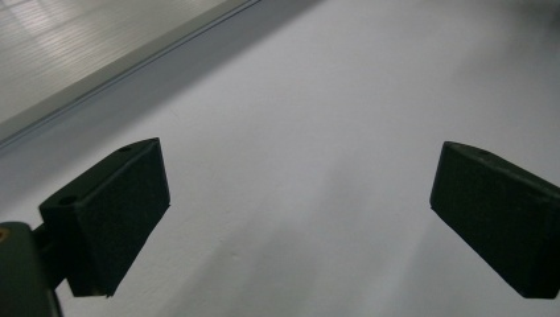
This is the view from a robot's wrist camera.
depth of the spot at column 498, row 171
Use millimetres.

69 mm

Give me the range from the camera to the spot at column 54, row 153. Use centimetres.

16.3 cm

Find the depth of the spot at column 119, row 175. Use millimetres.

73 mm

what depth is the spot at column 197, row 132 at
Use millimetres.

174 mm

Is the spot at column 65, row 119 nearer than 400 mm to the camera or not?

Yes

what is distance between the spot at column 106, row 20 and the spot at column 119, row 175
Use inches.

7.9 in

